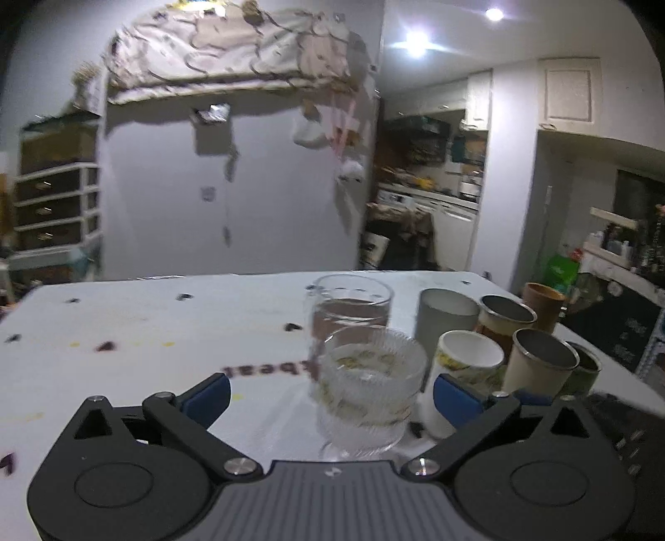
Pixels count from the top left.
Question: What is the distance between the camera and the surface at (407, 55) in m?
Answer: 1.678 m

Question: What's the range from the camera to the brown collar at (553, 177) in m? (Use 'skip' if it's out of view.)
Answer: skip

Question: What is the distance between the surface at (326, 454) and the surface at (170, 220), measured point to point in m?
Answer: 1.138 m

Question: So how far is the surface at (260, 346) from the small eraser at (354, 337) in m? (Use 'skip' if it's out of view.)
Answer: skip

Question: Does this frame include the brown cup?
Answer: Yes

